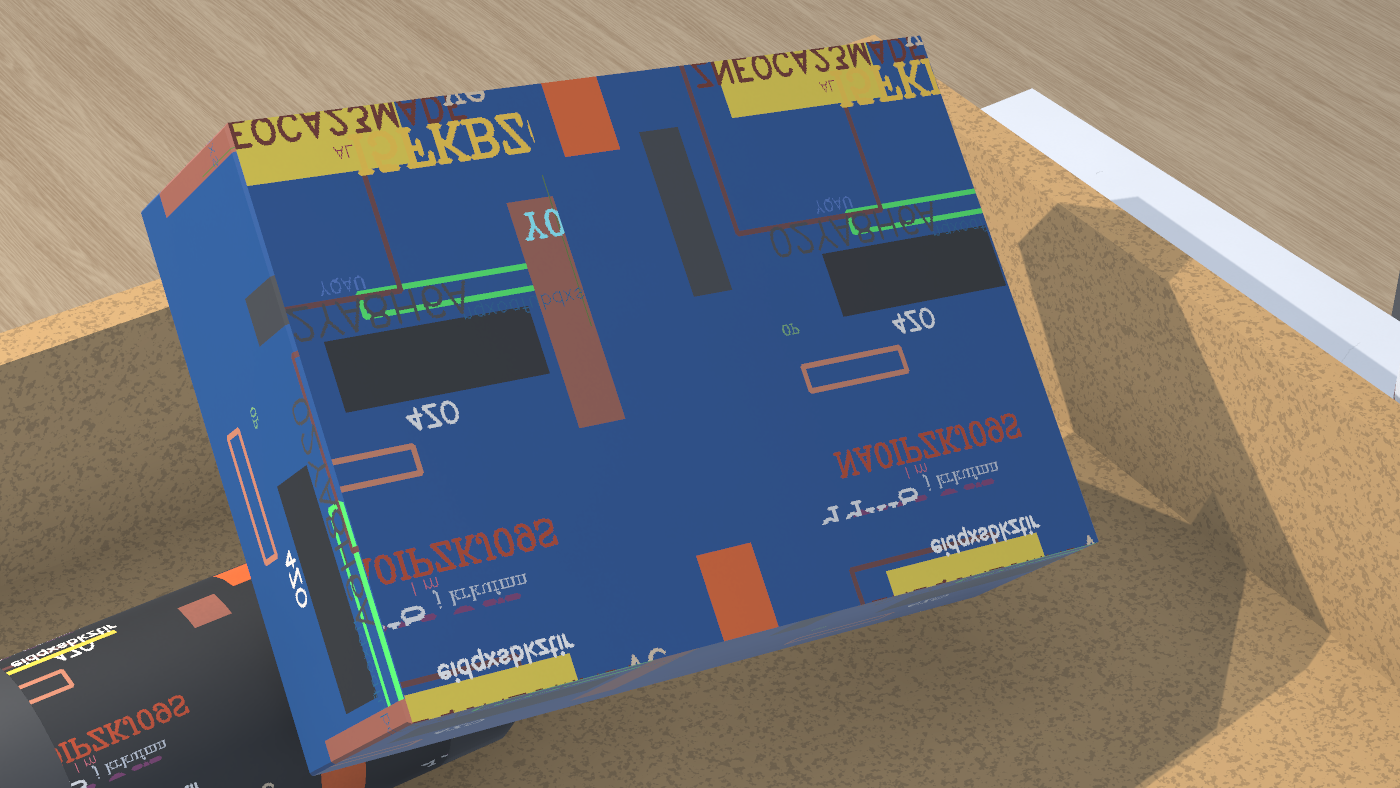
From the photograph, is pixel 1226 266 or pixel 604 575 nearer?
pixel 604 575

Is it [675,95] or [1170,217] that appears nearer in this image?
[675,95]

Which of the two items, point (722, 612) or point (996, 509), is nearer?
point (722, 612)

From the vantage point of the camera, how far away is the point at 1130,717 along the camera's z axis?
2.576 ft

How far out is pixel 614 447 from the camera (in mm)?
699

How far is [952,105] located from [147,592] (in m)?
0.279

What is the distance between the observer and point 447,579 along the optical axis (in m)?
0.665

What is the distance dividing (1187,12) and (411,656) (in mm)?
2416

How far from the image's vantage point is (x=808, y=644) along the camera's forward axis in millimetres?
807

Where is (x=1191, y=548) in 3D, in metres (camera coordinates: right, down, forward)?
(0.139, 0.044, 0.841)

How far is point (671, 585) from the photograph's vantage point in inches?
27.36

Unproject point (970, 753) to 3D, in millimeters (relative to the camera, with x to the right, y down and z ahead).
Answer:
(71, 94, 773)

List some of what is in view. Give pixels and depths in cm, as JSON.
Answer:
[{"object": "box", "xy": [604, 383], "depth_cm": 70.3}]

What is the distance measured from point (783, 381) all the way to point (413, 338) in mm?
100

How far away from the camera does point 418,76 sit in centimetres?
284.7

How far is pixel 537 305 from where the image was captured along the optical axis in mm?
701

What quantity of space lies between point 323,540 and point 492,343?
0.204ft

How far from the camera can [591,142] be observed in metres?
0.724
